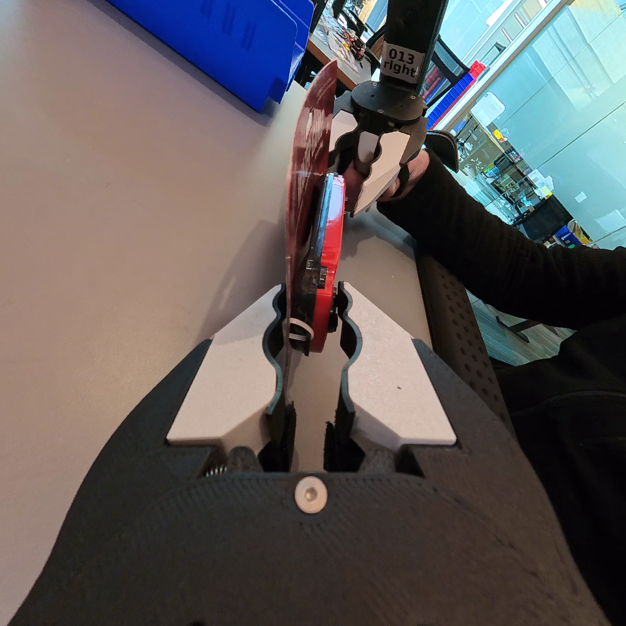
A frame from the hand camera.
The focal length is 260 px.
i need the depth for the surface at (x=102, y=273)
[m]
~0.157 m
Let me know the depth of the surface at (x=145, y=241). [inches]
~7.1 in
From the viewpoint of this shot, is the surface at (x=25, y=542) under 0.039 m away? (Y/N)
N
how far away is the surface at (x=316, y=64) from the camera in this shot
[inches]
~51.8 in
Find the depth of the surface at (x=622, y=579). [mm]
~239 mm
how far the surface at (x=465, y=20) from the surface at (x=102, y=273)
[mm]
~5952 mm
